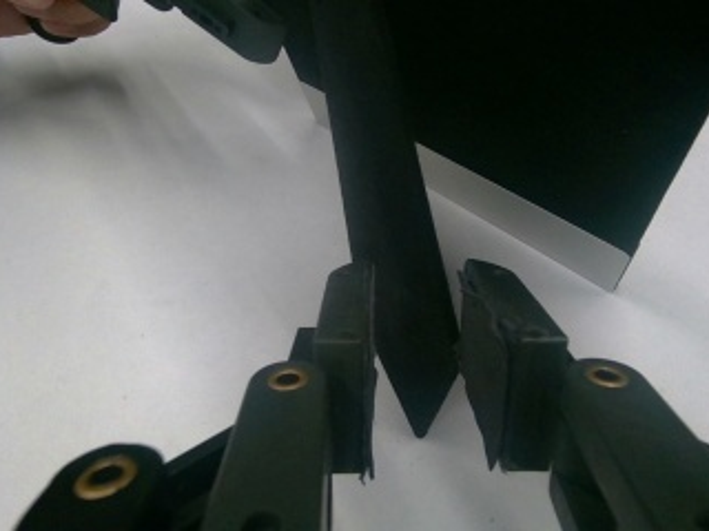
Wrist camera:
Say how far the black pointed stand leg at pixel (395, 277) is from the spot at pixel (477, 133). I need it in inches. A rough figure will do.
3 in.
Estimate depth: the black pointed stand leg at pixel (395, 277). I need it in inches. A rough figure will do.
4 in.
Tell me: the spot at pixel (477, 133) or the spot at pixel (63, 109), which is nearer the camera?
The spot at pixel (477, 133).
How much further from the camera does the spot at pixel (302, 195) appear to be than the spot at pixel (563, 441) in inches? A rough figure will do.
6 in.
